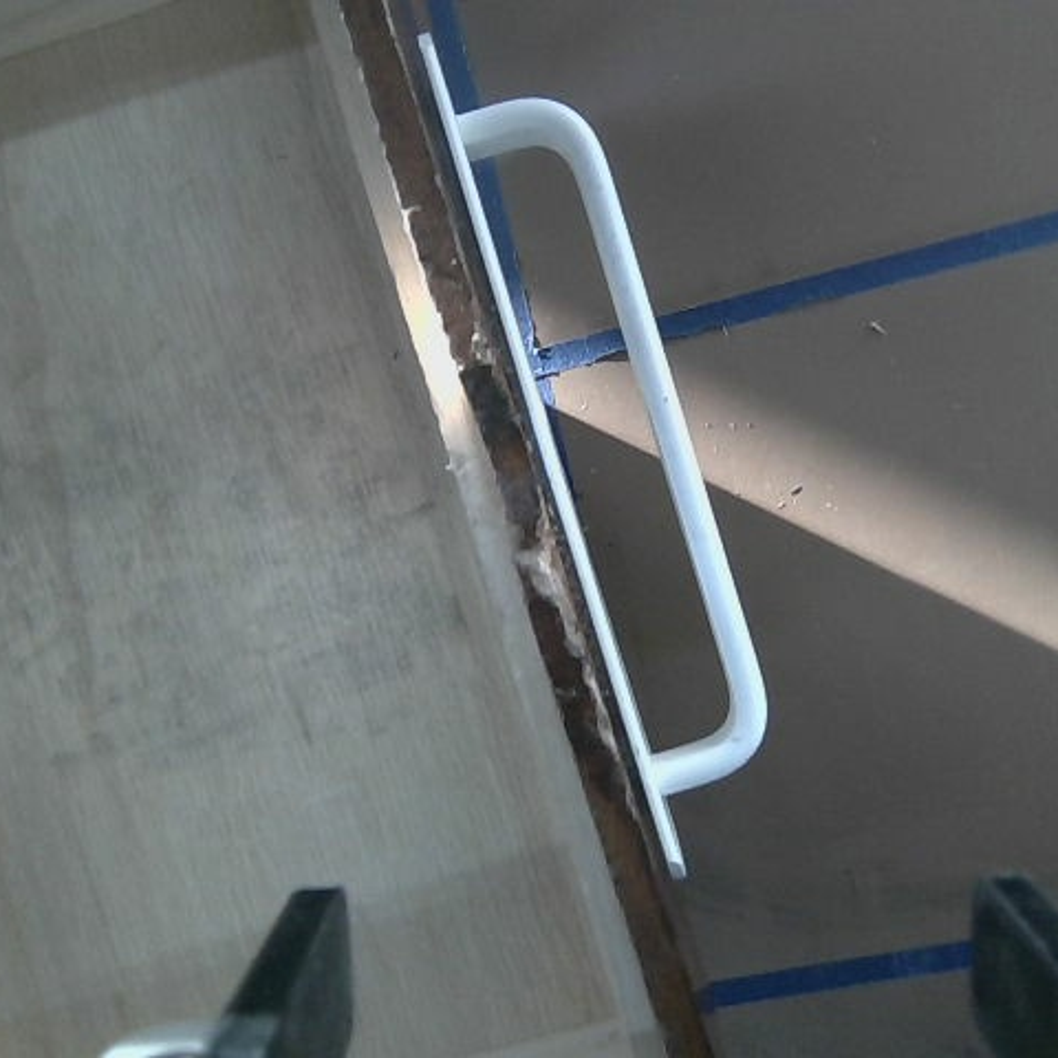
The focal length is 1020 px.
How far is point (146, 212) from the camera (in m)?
0.274
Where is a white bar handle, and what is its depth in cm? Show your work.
Location: (521, 122)
Edge pixels: (511, 102), (715, 779)
Span in pixels = sqrt((715 - 511)**2 + (779 - 102)**2) = 707 px
Real span ~ 16.1 cm
Distance from the camera = focal length * real span / span in pixels = 1020 * 16.1 / 707 = 23.2 cm
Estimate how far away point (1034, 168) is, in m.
0.341
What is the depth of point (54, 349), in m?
0.277
